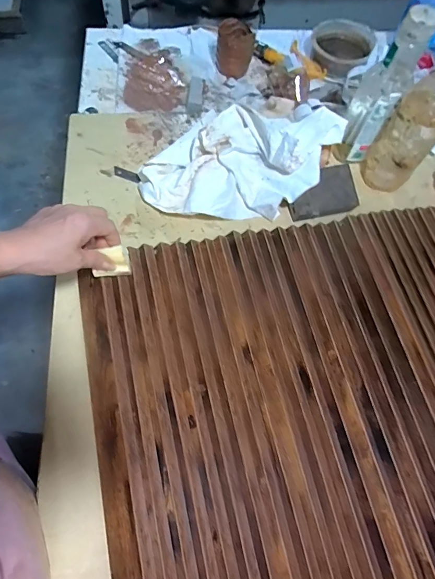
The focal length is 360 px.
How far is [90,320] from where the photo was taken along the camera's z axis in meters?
0.455

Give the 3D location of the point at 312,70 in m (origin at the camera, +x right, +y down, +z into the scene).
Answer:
(0.184, -0.433, 0.790)

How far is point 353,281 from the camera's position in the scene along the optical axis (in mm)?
495

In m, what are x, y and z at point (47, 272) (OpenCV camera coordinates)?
(-0.187, -0.018, 0.376)

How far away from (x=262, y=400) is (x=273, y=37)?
0.800m

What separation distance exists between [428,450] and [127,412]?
0.339 metres

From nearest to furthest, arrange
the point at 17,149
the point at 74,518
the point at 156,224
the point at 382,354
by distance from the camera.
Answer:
1. the point at 74,518
2. the point at 382,354
3. the point at 156,224
4. the point at 17,149

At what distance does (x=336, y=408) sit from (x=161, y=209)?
0.381m

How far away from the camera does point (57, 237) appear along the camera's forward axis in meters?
0.367

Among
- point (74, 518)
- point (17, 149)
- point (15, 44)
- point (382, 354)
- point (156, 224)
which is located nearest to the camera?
point (74, 518)

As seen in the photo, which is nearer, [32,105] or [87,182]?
[87,182]

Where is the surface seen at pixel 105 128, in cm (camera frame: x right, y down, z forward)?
(-20.5, -28.6, 65.5)

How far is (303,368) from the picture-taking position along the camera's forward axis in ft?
1.425

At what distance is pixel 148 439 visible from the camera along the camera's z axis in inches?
14.95

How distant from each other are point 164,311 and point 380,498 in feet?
1.048

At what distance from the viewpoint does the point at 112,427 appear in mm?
386

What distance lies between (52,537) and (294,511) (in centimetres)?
27.4

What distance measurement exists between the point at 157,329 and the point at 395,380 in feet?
0.956

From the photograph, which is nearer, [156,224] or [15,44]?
[156,224]

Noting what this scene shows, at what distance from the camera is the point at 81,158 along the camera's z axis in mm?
620

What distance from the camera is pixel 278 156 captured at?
563 millimetres

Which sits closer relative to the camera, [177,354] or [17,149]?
[177,354]

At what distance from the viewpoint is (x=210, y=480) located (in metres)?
0.368
